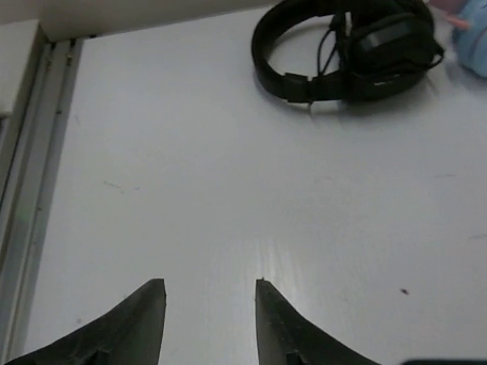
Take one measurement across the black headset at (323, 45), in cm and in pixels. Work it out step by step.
Actual span ≈ 17.5 cm
Edge pixels: (252, 52), (433, 36)
Apparent span = sqrt((433 - 252)^2 + (52 - 36)^2) = 182 px
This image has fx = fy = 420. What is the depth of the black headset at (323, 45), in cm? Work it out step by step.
Distance = focal length * actual span / apparent span = 420 * 17.5 / 182 = 40.4 cm
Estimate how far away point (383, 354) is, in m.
0.298
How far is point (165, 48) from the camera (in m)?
0.524
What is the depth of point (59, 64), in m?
0.569
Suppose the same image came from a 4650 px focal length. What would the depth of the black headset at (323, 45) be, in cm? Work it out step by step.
Distance = focal length * actual span / apparent span = 4650 * 17.5 / 182 = 447.1 cm
